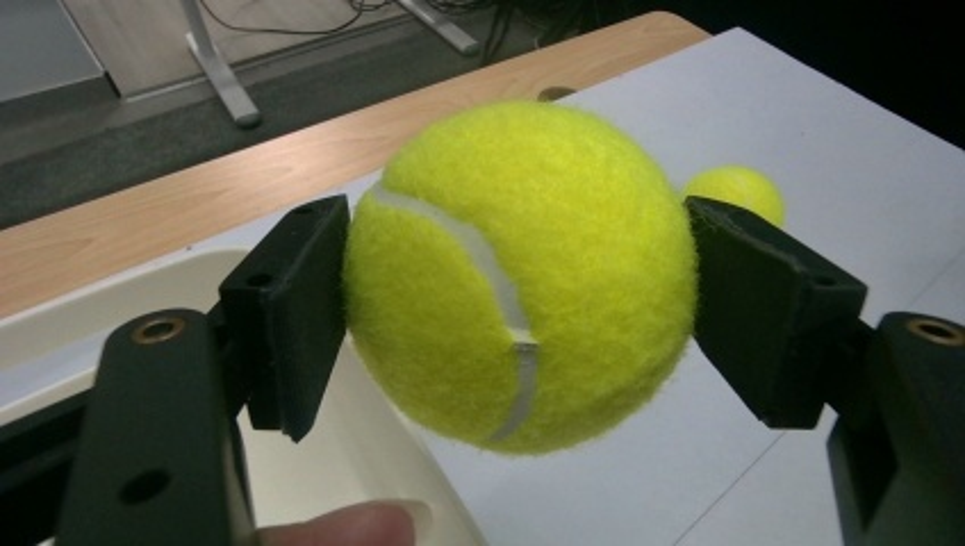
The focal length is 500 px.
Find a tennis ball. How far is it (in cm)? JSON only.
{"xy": [520, 260], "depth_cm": 6.3}
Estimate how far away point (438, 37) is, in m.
1.799
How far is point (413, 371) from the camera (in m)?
0.070
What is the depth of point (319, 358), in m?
0.084
